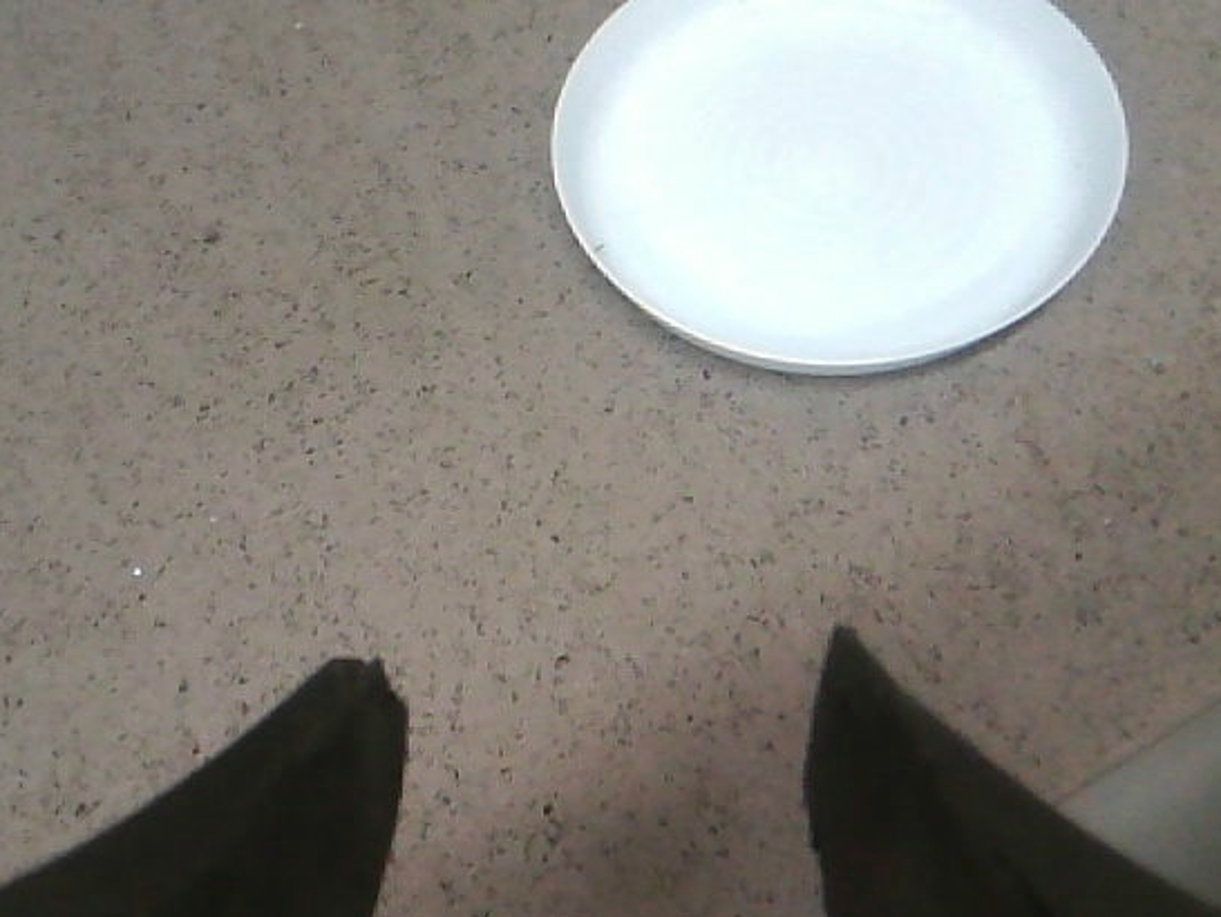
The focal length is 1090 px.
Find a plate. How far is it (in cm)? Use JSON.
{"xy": [837, 168], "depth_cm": 37.0}
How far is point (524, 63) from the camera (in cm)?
40.9
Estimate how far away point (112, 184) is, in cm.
40.1
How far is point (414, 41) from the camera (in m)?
0.42
